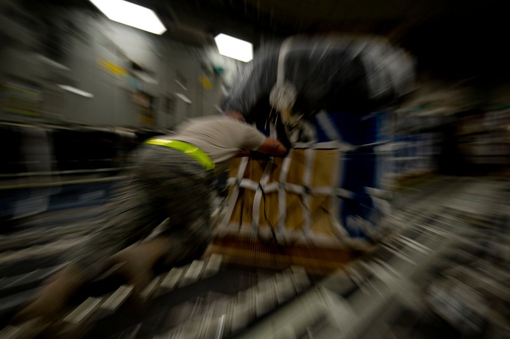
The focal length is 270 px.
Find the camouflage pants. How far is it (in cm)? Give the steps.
Location: (151, 207)
Endpoints: (78, 264), (207, 172)
Span in pixels = √((207 - 78)² + (264 - 172)²) = 158 px
True span ≈ 82.5 cm
Distance from the camera = focal length · true span / span in pixels = 270 · 82.5 / 158 = 141.0 cm
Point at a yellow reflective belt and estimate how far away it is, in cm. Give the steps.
Location: (185, 150)
Endpoints: (145, 140), (213, 162)
Span in pixels = √((213 - 145)² + (162 - 140)²) = 71 px
True span ≈ 39.3 cm
Distance from the camera = focal length · true span / span in pixels = 270 · 39.3 / 71 = 149.5 cm
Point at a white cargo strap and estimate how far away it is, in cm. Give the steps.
Location: (295, 189)
Endpoints: (230, 198), (352, 192)
Span in pixels = √((352 - 230)² + (198 - 192)²) = 122 px
True span ≈ 101.0 cm
Distance from the camera = focal length · true span / span in pixels = 270 · 101.0 / 122 = 223.5 cm
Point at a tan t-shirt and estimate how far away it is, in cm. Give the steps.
Location: (220, 137)
Endpoints: (170, 134), (262, 142)
Span in pixels = √((262 - 170)² + (142 - 134)²) = 92 px
True span ≈ 58.6 cm
Distance from the camera = focal length · true span / span in pixels = 270 · 58.6 / 92 = 172.0 cm
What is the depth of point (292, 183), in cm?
225.6
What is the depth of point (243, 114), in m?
2.502
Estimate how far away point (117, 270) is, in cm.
122.9
